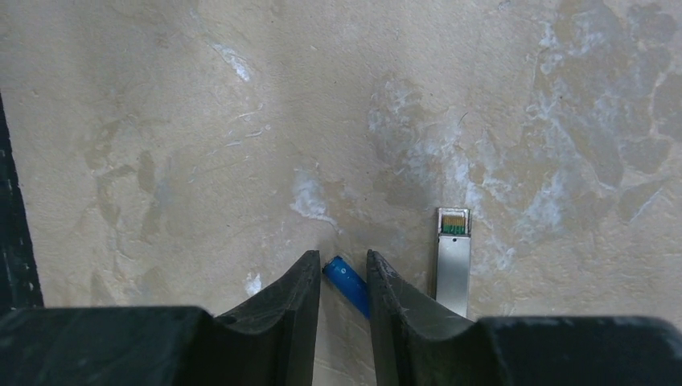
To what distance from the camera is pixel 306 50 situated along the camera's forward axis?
0.153 metres

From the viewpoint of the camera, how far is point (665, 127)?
13.9 cm

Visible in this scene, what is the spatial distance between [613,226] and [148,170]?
0.673 ft

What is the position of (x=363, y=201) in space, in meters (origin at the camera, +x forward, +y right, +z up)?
(0.152, 0.007, -0.002)

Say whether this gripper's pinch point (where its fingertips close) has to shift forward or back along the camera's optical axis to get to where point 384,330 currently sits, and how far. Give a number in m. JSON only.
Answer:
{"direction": "back", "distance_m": 0.067}

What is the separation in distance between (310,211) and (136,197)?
8.4 centimetres

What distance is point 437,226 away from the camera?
0.146m

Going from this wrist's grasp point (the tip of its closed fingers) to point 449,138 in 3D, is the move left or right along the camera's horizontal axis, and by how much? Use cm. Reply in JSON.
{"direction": "right", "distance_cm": 4.5}

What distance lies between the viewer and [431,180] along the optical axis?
149 mm

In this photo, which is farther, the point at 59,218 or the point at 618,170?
the point at 59,218

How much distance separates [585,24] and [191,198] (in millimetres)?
185

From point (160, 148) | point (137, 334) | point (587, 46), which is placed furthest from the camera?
point (160, 148)

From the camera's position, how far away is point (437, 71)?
14.7cm

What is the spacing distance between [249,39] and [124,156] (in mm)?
81

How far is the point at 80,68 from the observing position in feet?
0.538

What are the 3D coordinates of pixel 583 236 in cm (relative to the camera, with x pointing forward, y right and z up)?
(14.4, 9.8, -1.6)

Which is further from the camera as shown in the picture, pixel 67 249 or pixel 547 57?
pixel 67 249

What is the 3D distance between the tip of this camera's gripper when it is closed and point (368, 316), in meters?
0.027

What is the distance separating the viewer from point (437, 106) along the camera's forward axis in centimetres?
14.8

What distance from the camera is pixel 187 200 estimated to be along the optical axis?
16.1 centimetres

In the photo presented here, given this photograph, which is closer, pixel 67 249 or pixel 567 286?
pixel 567 286

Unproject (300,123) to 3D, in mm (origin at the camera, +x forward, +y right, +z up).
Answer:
(154, -21, 33)

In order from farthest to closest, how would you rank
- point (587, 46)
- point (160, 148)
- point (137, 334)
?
point (160, 148)
point (587, 46)
point (137, 334)

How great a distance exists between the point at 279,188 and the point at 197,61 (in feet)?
0.227

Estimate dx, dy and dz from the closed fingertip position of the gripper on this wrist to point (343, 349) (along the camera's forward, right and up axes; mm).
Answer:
(7, 0, -42)

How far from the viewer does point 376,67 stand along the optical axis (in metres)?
0.150

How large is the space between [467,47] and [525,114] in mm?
37
